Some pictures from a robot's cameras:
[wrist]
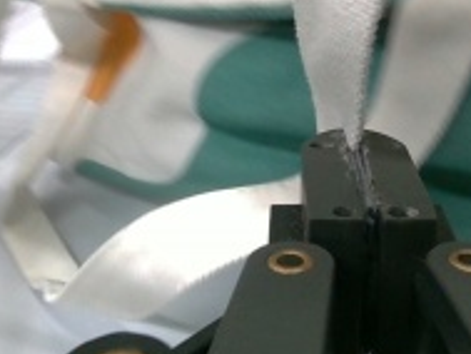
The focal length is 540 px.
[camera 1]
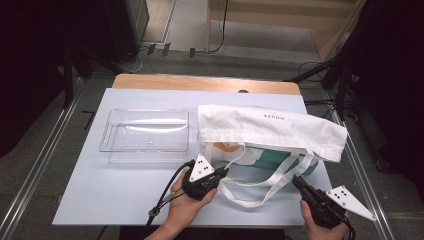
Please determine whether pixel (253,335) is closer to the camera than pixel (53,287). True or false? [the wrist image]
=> true
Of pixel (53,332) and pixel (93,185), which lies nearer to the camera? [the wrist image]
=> pixel (53,332)
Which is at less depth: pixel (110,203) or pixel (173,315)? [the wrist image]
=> pixel (173,315)
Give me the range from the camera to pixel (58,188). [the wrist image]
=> 0.337 metres
